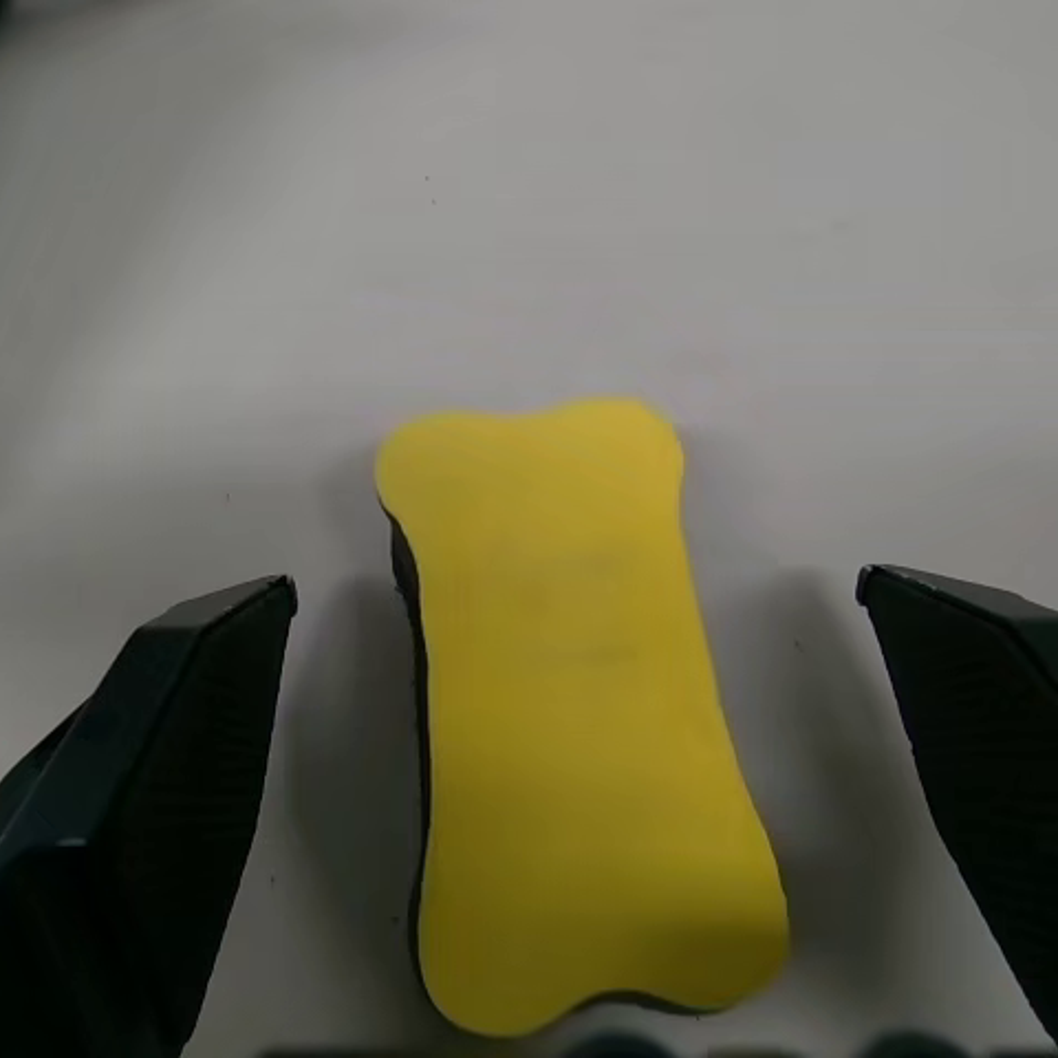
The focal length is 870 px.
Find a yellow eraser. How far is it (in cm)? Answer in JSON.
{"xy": [600, 860], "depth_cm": 8.4}
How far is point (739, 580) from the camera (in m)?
0.11
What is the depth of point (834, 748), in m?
0.10
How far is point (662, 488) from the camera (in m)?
0.10
